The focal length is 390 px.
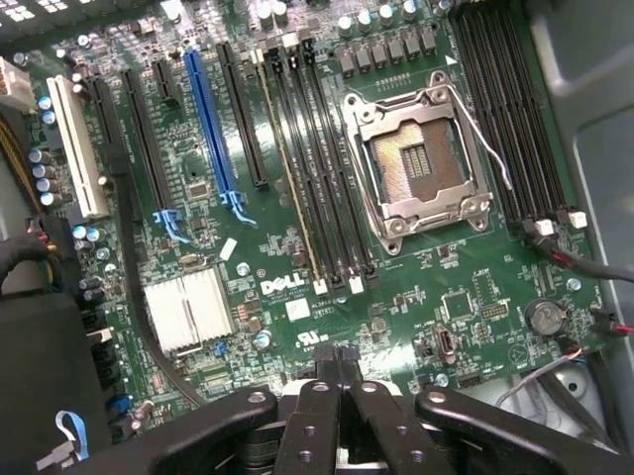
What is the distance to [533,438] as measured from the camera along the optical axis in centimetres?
8.4

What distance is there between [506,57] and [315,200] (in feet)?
0.48

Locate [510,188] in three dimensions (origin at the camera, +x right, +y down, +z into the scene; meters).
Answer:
(0.109, -0.030, 0.216)

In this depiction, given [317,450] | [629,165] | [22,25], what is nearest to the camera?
[317,450]

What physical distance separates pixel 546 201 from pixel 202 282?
0.21 meters

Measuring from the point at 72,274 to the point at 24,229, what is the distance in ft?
0.13

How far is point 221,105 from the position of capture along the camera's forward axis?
24.2 cm

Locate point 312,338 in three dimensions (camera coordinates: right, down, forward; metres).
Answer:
(-0.002, 0.060, 0.241)

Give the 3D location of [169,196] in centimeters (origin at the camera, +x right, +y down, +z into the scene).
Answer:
(-9.0, -2.8, 24.1)

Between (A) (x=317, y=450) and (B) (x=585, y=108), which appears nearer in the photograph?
(A) (x=317, y=450)

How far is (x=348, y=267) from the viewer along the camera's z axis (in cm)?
23.7

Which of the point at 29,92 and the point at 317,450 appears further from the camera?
the point at 29,92

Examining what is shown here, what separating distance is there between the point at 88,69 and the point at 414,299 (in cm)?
24.9

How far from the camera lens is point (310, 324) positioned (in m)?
0.24

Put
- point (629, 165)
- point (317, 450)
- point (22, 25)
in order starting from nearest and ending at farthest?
point (317, 450) < point (629, 165) < point (22, 25)

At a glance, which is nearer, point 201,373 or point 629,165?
point 629,165

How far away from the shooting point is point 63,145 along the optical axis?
23.7cm

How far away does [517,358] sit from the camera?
241 millimetres

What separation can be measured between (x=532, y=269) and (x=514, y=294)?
0.75 inches

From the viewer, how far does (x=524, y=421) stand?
0.297ft

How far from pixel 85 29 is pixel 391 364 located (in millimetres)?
285

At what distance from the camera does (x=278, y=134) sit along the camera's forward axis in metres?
0.24

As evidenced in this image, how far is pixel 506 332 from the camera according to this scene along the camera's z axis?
0.24 metres
